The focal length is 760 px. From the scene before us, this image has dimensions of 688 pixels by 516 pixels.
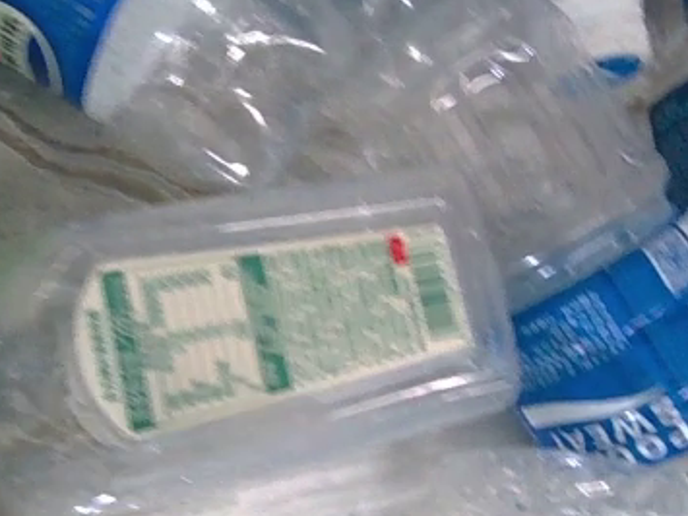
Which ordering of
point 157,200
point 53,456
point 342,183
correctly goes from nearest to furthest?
point 53,456 → point 342,183 → point 157,200

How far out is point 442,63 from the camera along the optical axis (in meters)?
0.180

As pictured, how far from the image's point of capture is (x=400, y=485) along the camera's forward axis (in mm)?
204

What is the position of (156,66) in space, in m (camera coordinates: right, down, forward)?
(-0.040, -0.041, 0.161)

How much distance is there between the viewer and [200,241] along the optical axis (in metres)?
0.141

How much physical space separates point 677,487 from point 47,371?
14.6 centimetres

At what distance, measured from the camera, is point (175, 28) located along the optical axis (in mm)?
160

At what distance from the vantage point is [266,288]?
0.465 feet

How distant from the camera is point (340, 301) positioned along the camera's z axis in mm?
147

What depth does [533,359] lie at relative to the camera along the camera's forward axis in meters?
0.183

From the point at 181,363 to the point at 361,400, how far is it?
3.6cm

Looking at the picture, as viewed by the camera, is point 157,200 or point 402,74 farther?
point 157,200

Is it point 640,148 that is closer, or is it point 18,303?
point 18,303

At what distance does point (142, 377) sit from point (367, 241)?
51 millimetres

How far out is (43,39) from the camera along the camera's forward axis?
0.160 m

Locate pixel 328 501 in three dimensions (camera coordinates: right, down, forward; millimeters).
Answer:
(-4, 63, 196)
